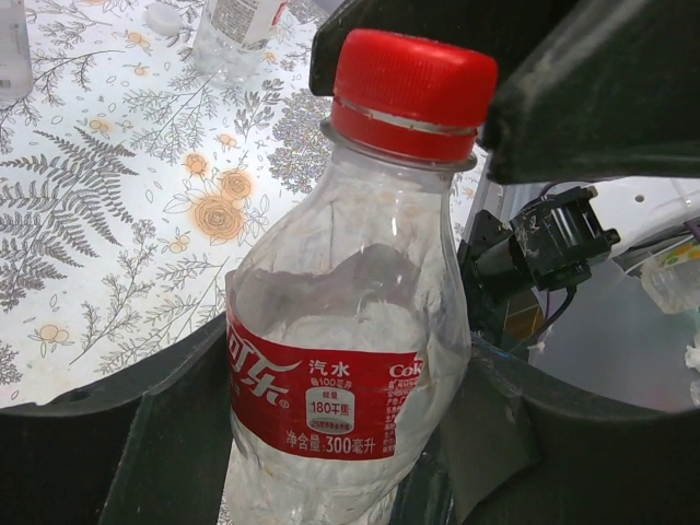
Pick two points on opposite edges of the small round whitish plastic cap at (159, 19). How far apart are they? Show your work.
Physical span ≈ 3.4 cm
Edge pixels: (147, 19), (181, 19)
Span in pixels = 181 − 147 = 34 px
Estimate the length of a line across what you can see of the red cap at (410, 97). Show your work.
Physical span ≈ 1.8 cm
Edge pixels: (397, 152), (425, 40)
Span in pixels = √((425 − 397)² + (152 − 40)²) = 115 px
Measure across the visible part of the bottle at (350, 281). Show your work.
Physical span ≈ 5.3 cm
Edge pixels: (236, 270), (463, 292)
Span in pixels = √((463 − 236)² + (292 − 270)²) = 228 px
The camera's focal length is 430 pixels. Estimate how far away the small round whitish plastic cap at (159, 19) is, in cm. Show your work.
Distance from the camera = focal length × physical span ÷ span in pixels = 430 × 3.4 ÷ 34 = 43.0 cm
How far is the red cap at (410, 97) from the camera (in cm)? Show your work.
Distance from the camera = focal length × physical span ÷ span in pixels = 430 × 1.8 ÷ 115 = 6.7 cm
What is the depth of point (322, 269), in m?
0.087
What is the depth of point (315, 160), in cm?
45.7
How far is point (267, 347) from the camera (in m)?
0.090
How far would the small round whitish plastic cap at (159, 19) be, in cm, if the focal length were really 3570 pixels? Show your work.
Distance from the camera = focal length × physical span ÷ span in pixels = 3570 × 3.4 ÷ 34 = 357.0 cm
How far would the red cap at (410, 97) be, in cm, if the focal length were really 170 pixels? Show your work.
Distance from the camera = focal length × physical span ÷ span in pixels = 170 × 1.8 ÷ 115 = 2.7 cm
